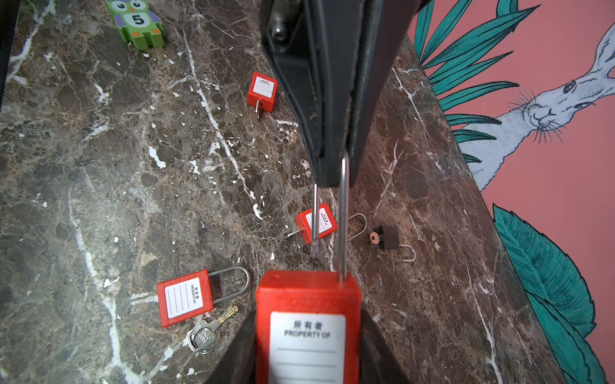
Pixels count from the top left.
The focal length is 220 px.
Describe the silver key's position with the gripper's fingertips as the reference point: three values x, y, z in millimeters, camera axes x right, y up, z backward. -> (-104, -83, -127)
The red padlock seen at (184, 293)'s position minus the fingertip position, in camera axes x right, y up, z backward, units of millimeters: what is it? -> (-117, -39, -119)
